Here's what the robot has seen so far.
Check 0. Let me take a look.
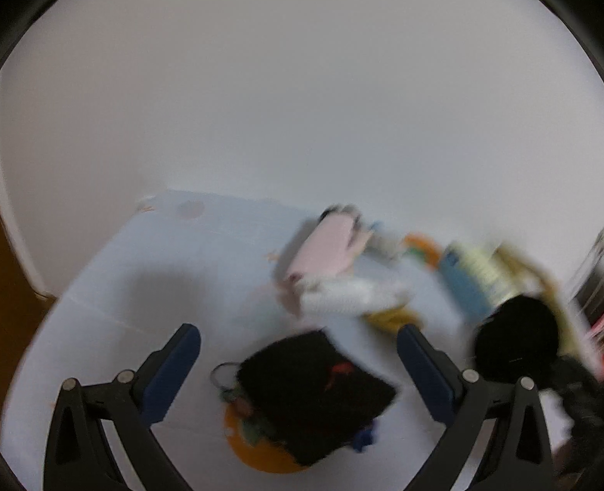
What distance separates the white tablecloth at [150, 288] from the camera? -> approximately 22.5 centimeters
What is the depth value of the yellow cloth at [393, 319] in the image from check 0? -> approximately 21.5 centimeters
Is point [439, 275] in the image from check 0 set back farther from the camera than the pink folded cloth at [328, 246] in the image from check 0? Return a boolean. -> true
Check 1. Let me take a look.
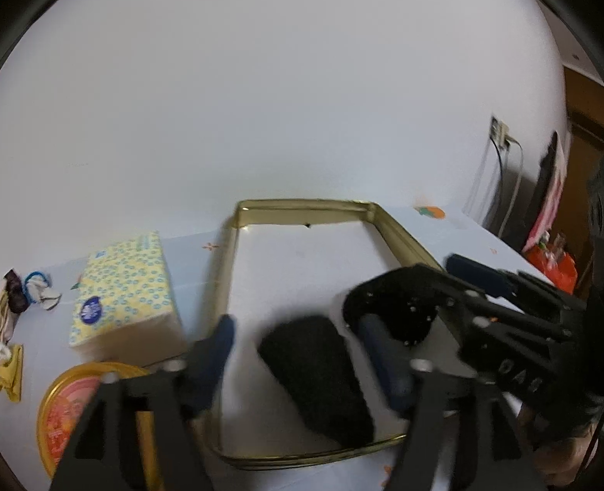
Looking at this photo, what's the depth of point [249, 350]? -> approximately 18.4 centimeters
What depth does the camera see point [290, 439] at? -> approximately 12.3 centimeters
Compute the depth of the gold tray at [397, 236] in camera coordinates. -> approximately 30.0 centimeters
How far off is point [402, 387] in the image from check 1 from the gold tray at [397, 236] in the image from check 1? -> approximately 26.1 centimeters
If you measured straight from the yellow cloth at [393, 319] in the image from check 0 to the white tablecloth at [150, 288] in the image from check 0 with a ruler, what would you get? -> approximately 26.3 centimeters
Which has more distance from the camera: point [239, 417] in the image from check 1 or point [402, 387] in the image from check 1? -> point [239, 417] in the image from check 1
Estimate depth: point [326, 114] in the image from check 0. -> approximately 31.2 centimeters
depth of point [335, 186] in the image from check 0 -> approximately 38.2 centimeters
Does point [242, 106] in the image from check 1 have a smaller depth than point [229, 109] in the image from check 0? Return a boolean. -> true
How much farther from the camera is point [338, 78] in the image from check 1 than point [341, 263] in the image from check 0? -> 3.7 centimeters
